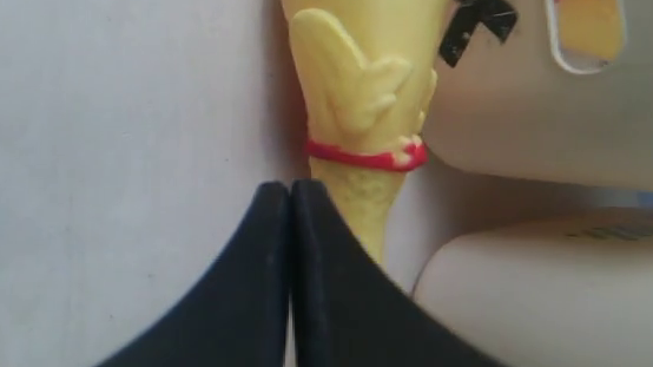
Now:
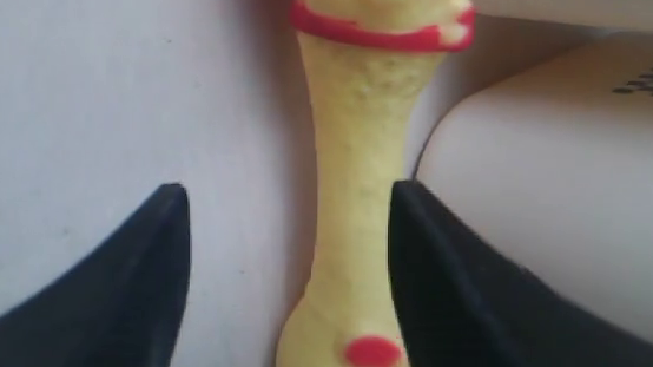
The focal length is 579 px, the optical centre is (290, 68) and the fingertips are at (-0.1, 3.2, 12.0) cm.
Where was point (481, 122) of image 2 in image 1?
[466, 255]
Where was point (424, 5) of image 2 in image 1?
[380, 138]
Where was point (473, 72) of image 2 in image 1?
[461, 220]
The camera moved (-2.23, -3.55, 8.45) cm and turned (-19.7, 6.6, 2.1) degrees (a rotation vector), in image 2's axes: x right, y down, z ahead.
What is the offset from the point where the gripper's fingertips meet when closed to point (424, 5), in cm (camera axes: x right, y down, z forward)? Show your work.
In image 1: (380, 138)
Lens distortion: small
Without the rotation = (380, 138) rotated by (19.7, -6.6, -2.1) degrees = (312, -66)
Parallax in x = 312 - 424 = -112 px
Pixels from centre = 312 - 290 = 22 px
Depth = (focal length * move right - pixels from centre * move ahead) / parallax = (579 * (-2.23) - 22 * 8.45) / (-112) = (-1291.17 - 185.9) / (-112) = -1477.07 / (-112) = 13.2 cm
Right of the camera = (x - centre x) * depth / focal length = (424 - 290) * 13.2 / 579 = 3.1 cm
Down from the camera = (y - centre y) * depth / focal length = (5 - 68) * 13.2 / 579 = -1.4 cm
Offset = (right, down, depth) - fingertips = (3.1, -1.4, 13.2) - (-0.1, 3.2, 12.0) = (3.2, -4.6, 1.2) cm
Between the fingers? no
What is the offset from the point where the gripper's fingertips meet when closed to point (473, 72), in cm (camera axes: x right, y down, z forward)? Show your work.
In image 1: (461, 220)
Lens distortion: small
Without the rotation = (461, 220) rotated by (19.7, -6.6, -2.1) degrees = (388, 11)
Parallax in x = 388 - 473 = -85 px
Pixels from centre = 388 - 290 = 98 px
Depth = (focal length * move right - pixels from centre * move ahead) / parallax = (579 * (-2.23) - 98 * 8.45) / (-85) = (-1291.17 - 828.1) / (-85) = -2119.27 / (-85) = 24.9 cm
Right of the camera = (x - centre x) * depth / focal length = (473 - 290) * 24.9 / 579 = 7.9 cm
Down from the camera = (y - centre y) * depth / focal length = (72 - 68) * 24.9 / 579 = 0.2 cm
Offset = (right, down, depth) - fingertips = (7.9, 0.2, 24.9) - (-0.1, 3.2, 12.0) = (8.0, -3.0, 12.9) cm
Between the fingers? no
